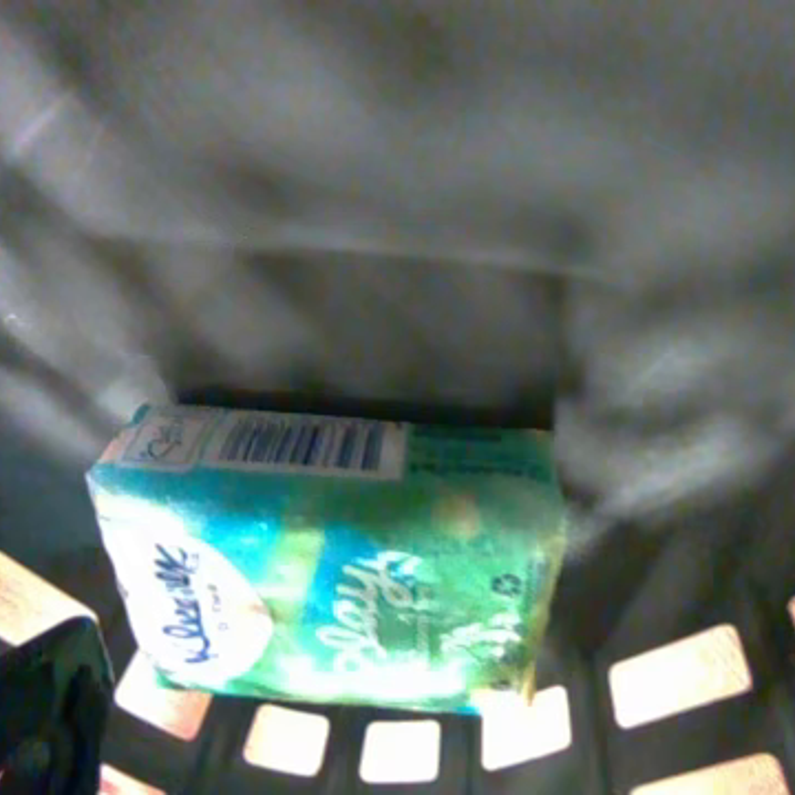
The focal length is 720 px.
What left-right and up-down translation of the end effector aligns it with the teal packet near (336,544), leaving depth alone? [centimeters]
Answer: left by 2.0 cm / up by 0.1 cm
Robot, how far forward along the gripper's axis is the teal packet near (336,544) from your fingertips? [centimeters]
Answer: 2.3 cm
